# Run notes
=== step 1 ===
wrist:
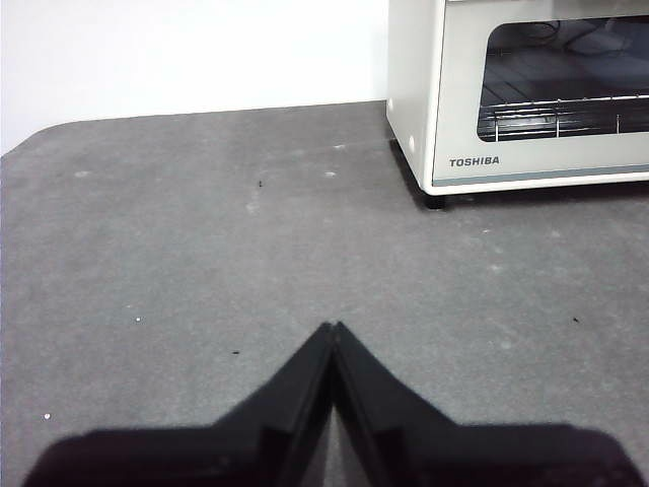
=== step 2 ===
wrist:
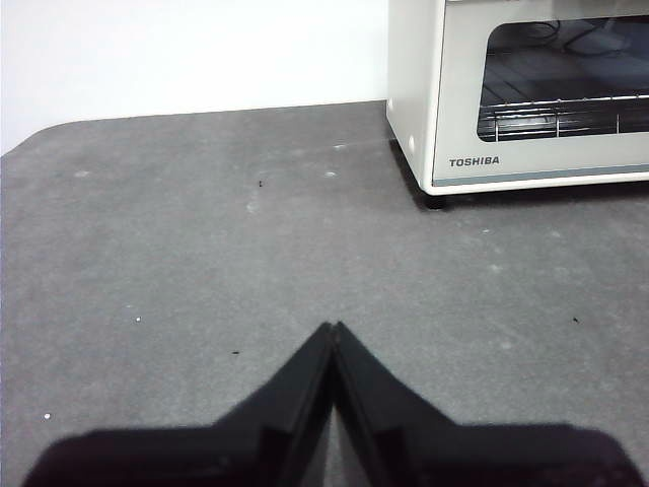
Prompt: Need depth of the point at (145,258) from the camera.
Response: 378 millimetres

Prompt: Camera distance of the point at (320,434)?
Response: 101 millimetres

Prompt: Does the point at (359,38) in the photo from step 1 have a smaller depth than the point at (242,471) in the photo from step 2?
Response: no

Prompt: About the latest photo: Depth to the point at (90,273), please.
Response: 364 millimetres

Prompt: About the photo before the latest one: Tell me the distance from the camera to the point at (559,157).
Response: 383 millimetres

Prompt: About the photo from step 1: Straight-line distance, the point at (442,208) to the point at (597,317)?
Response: 165 millimetres

